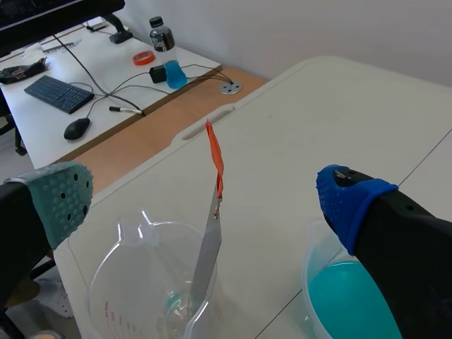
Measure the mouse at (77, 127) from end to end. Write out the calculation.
Actual size ≈ 9.4 cm
Endpoints: (66, 139), (87, 118)
Size in the image = √((87 - 66)² + (139 - 118)²) = 30 px
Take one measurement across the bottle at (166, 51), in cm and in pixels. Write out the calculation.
Actual size ≈ 22.2 cm
Endpoints: (155, 17), (178, 88)
Size in the image = √((178 - 155)² + (88 - 17)²) = 75 px
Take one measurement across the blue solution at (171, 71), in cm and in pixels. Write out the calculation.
Actual size ≈ 9.1 cm
Endpoints: (167, 62), (180, 88)
Size in the image = √((180 - 167)² + (88 - 62)²) = 29 px
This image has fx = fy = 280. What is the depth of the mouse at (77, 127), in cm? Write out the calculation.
Depth = focal length × actual size / size in the image = 280 × 9.4 / 30 = 87.7 cm
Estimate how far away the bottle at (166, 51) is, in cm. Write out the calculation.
Depth = focal length × actual size / size in the image = 280 × 22.2 / 75 = 82.9 cm
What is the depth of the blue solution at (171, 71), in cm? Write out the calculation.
Depth = focal length × actual size / size in the image = 280 × 9.1 / 29 = 87.9 cm
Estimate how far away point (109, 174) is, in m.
0.719
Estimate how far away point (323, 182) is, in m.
0.112
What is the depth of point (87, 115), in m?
0.926
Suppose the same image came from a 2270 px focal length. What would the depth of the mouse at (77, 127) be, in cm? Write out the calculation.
Depth = focal length × actual size / size in the image = 2270 × 9.4 / 30 = 711.3 cm
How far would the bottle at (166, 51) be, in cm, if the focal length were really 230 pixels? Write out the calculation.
Depth = focal length × actual size / size in the image = 230 × 22.2 / 75 = 68.1 cm
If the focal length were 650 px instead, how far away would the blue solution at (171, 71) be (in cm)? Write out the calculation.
Depth = focal length × actual size / size in the image = 650 × 9.1 / 29 = 204.0 cm
